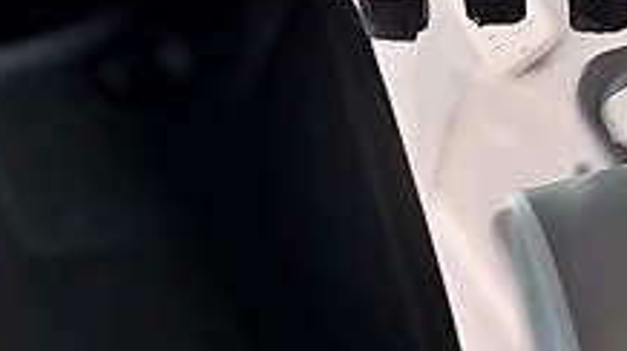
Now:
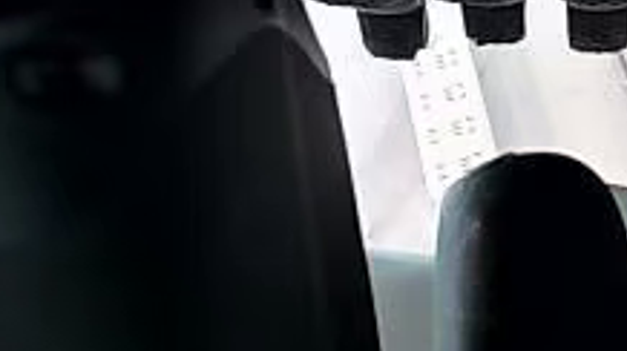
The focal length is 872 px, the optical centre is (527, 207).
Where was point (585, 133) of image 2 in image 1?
out of view
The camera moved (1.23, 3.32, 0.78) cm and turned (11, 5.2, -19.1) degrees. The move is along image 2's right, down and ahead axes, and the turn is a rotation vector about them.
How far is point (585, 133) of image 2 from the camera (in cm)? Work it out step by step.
Same point in image 1: out of view, so can't triangulate
Estimated depth ≈ 77.2 cm
